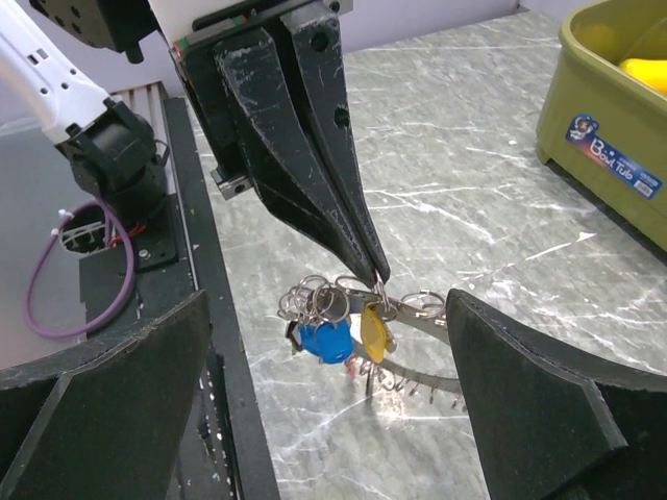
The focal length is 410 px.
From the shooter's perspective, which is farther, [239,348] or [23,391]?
[239,348]

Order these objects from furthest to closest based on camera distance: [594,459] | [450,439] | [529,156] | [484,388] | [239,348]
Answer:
[529,156] → [239,348] → [450,439] → [484,388] → [594,459]

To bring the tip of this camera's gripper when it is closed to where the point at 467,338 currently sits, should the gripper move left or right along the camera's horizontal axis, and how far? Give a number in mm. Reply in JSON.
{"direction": "right", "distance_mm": 44}

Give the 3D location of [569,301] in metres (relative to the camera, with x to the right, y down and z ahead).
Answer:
(0.247, 0.058, 0.440)

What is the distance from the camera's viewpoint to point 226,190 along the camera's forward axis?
0.732ft

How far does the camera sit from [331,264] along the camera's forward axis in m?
0.48

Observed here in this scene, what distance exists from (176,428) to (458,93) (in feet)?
2.19

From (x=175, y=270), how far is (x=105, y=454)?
42.6 centimetres

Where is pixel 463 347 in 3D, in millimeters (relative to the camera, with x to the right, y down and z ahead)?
(39, 31, 129)

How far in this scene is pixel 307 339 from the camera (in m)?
0.23

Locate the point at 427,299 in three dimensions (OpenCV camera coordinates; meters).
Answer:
(0.095, 0.056, 0.449)

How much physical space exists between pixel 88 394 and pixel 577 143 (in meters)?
0.54

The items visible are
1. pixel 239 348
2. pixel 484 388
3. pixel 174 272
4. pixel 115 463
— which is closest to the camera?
pixel 115 463

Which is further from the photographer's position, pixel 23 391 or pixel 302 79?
pixel 302 79

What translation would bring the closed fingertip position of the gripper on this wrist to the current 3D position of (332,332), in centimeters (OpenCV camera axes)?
(0.1, 2.8, 7.4)

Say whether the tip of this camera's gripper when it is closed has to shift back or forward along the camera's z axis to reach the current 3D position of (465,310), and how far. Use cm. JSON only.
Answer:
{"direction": "back", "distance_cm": 2.1}

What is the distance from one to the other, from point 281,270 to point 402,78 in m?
0.42

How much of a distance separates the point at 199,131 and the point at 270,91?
0.53m

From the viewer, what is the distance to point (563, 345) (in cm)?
9.3

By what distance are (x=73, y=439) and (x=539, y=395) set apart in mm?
88

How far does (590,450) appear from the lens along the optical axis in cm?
6.3

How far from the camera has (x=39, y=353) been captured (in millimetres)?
428

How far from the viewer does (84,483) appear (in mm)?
79

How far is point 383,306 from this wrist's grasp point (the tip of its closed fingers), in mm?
74

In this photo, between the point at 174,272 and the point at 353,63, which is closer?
the point at 174,272

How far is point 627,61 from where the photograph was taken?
54.5cm

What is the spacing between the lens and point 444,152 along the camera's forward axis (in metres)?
0.58
